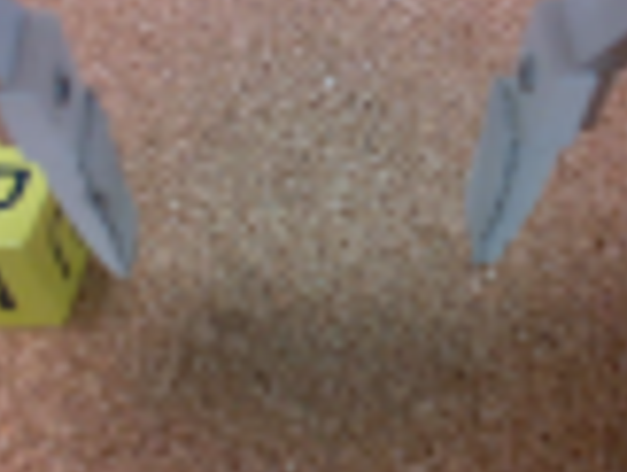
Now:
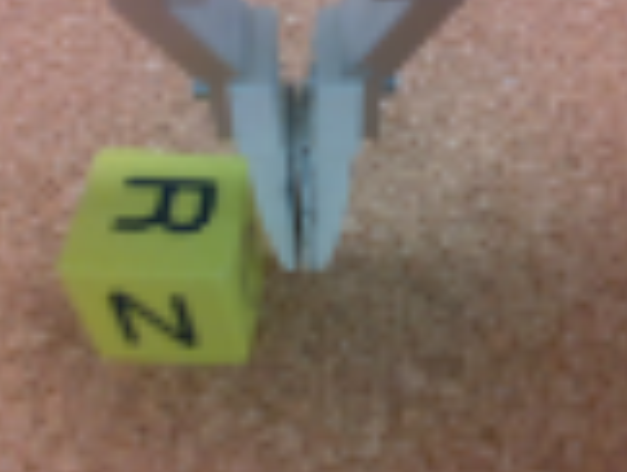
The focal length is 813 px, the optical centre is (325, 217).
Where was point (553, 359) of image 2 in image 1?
[326, 313]
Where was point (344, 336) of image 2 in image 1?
[154, 299]
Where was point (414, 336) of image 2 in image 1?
[213, 298]
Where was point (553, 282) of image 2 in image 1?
[337, 250]
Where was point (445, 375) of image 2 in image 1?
[234, 328]
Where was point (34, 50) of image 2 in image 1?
out of view
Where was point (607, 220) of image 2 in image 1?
[391, 198]
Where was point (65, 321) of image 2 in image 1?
out of view
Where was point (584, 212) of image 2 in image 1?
[373, 191]
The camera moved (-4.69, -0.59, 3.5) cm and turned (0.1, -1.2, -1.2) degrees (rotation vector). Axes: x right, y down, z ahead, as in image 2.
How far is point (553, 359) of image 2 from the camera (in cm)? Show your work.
Match in image 1: (326, 313)
Lens distortion: small
Corrected for the turn = (326, 313) rotated by (-0.1, 1.2, 1.2) degrees = (341, 315)
Disparity in x = 341 - 553 = -212 px
Pixels from centre = 341 - 325 = 16 px
Depth = (focal length * move right - pixels from centre * move ahead) / disparity = (813 * (-4.69) - 16 * 3.5) / (-212) = (-3812.97 - 56) / (-212) = -3868.97 / (-212) = 18.2 cm
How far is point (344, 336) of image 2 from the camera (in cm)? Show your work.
Match in image 1: (154, 299)
Lens distortion: small
Corrected for the turn = (154, 299) rotated by (-0.1, 1.2, 1.2) degrees = (170, 297)
Disparity in x = 170 - 344 = -174 px
Pixels from centre = 170 - 325 = -155 px
Depth = (focal length * move right - pixels from centre * move ahead) / disparity = (813 * (-4.69) - (-155) * 3.5) / (-174) = (-3812.97 - (-542.5)) / (-174) = -3270.47 / (-174) = 18.8 cm
